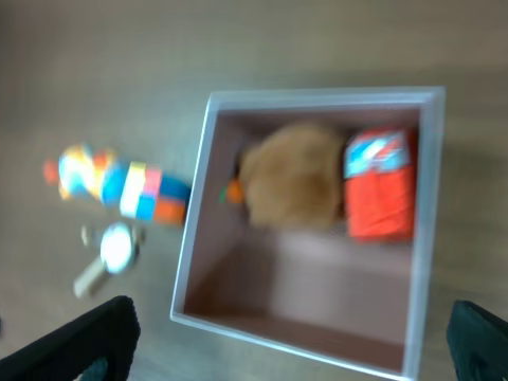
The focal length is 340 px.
- Does reaching the container at pixel x=306, y=292 mean moving the hand left or right?
- Right.
- Along the tool's pointing axis, how far past the tip is the container at pixel x=306, y=292? (in cm)
- ~19.4 cm.
